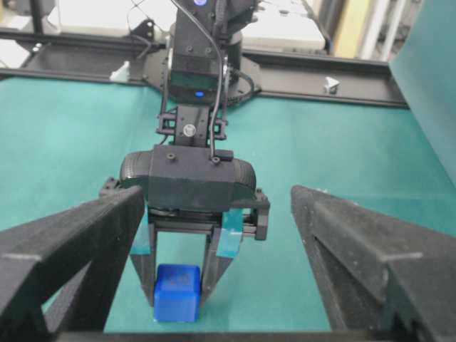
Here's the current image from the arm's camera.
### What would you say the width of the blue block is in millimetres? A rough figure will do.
39

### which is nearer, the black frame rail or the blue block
blue block

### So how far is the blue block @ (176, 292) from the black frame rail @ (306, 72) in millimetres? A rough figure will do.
573

